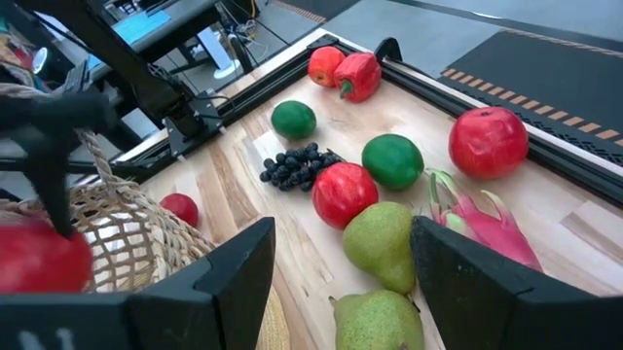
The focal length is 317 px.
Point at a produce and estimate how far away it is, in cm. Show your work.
Position in the image: (343, 190)
Opposite edges: (316, 212), (367, 172)
Span in the image = √((367 - 316)² + (212 - 172)²) = 65 px
True span ≈ 7.8 cm
Distance from the camera = focal length · true span / span in the image = 317 · 7.8 / 65 = 38.0 cm
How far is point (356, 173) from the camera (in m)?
0.373
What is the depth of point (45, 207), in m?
0.225
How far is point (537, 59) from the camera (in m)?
1.673
